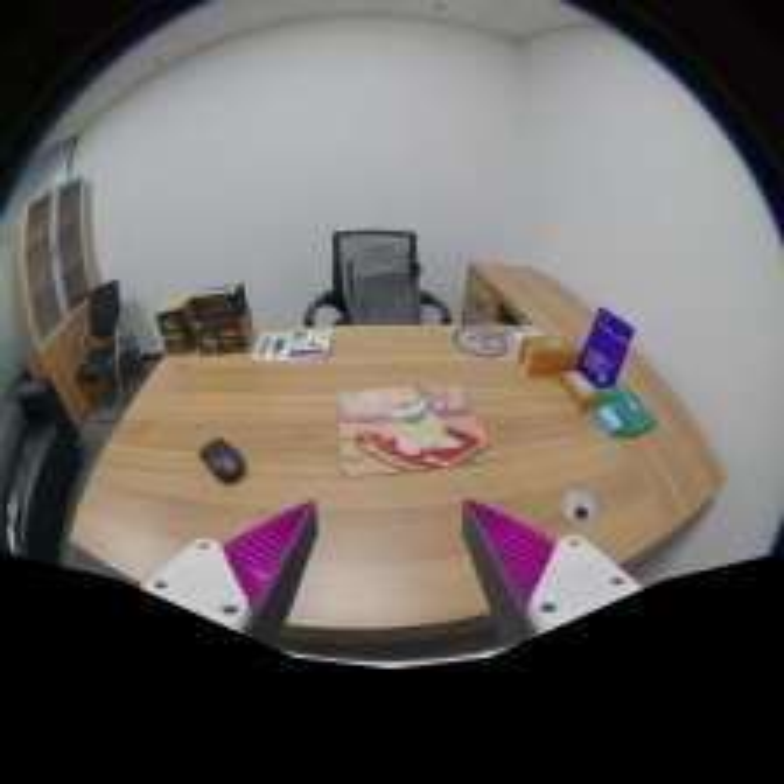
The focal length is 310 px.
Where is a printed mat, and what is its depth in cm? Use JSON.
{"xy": [411, 432], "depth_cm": 54.3}
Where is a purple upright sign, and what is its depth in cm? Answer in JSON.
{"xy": [610, 344], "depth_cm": 62.1}
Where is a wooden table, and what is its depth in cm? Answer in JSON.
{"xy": [334, 526], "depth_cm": 39.7}
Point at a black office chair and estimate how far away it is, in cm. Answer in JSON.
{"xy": [376, 278], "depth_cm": 132.1}
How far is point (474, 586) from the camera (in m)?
0.332
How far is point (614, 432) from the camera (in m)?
0.542
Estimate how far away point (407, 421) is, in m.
0.563
